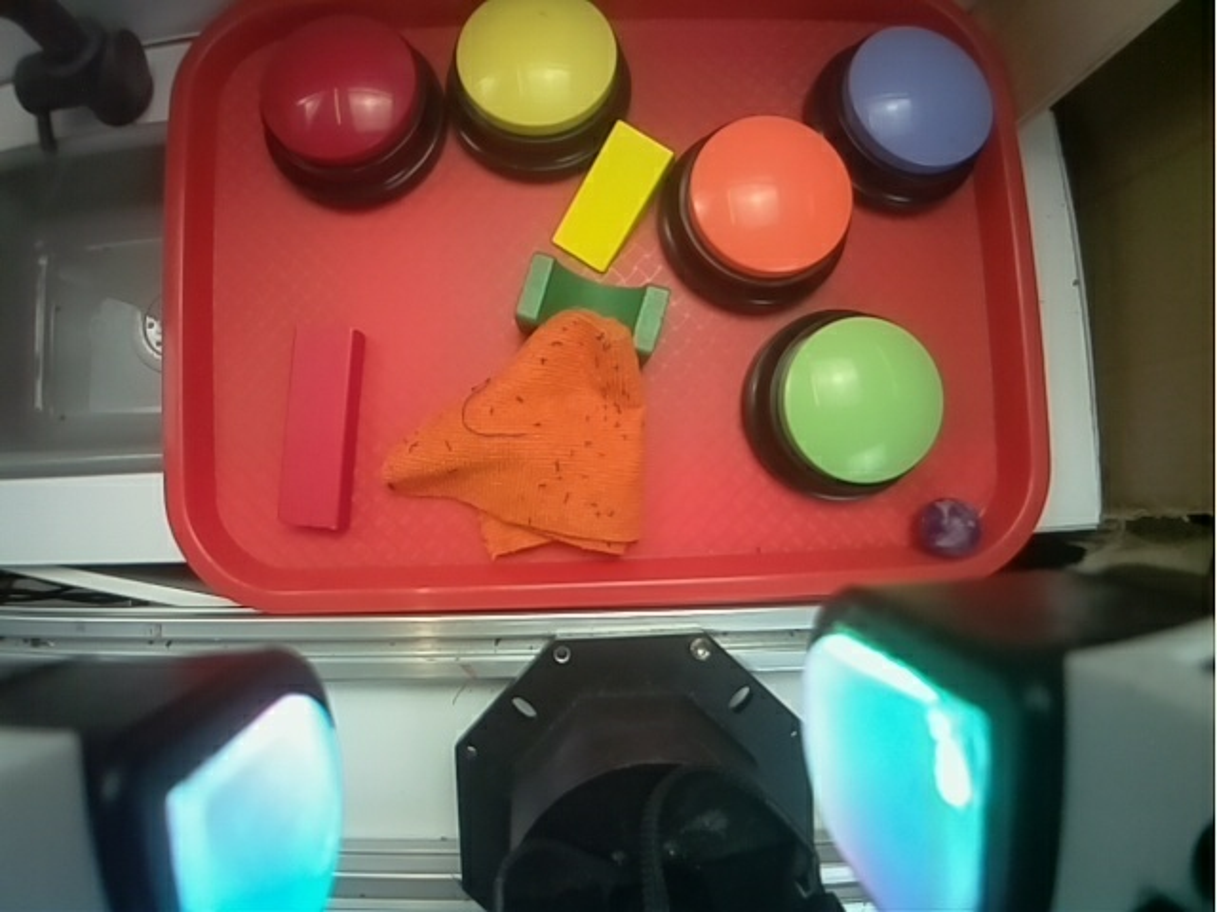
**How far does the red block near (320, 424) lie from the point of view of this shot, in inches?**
10.9

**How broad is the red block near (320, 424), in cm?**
3.1

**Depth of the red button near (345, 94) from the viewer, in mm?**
260

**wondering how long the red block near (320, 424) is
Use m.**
0.090

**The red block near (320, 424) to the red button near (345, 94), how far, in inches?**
5.6

